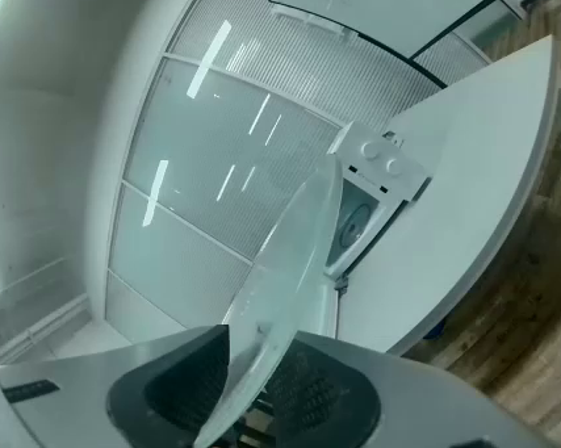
What's the z-distance of pixel (193,227) from the camera? (Unit: m) Tell me briefly.
Close to 1.4 m.
Compare pixel (160,184) with pixel (410,241): which one is closer to the camera? Tell me briefly.
Pixel (410,241), by the look of it.
How far is pixel (419,220) located from pixel (160,184)? (Unit: m) Tell me briefly.
1.6 m or so.
Taking 0.7 m as the threshold, is pixel (109,284) beyond it from the camera? Answer yes or no.
yes
How far is pixel (410,241) away from pixel (193,227)? (Unit: m) Tell me briefly.
It's about 1.3 m.
depth of pixel (133,172)
(Unit: m) Tell me briefly.
Roughly 1.3 m.
Pixel (107,297) nearer to the lens than pixel (419,220)? Answer yes or no.
no
Work out how far pixel (107,297) is from pixel (133,172). (Unit: m) Tell me briefly.
Estimated: 1.7 m.
